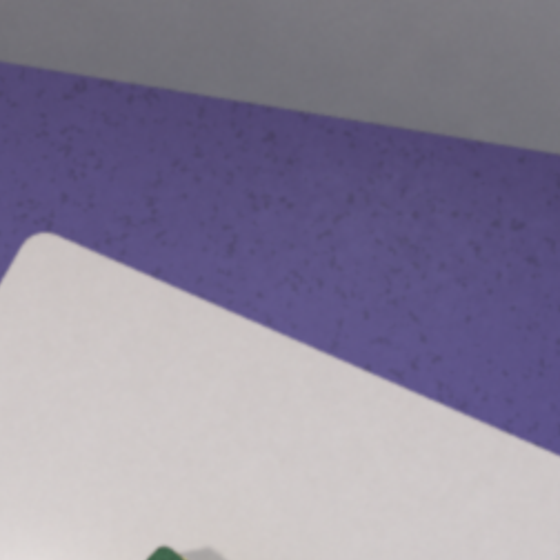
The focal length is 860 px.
The 3D distance between the spot at pixel <463, 512> and the spot at pixel <198, 225> comes to 135mm.
Between the spot at pixel <261, 178> and the spot at pixel <432, 112>, the one lying at greater depth is the spot at pixel <432, 112>.
From the camera's viewpoint, the farther of the spot at pixel <463, 512> and the spot at pixel <136, 170> is the spot at pixel <136, 170>.
The camera depth at the spot at pixel <114, 454> is 279mm.
From the viewpoint of this photo, the spot at pixel <198, 225> is 311mm away.
Measured from the camera, the spot at pixel <101, 118> is 327mm away.
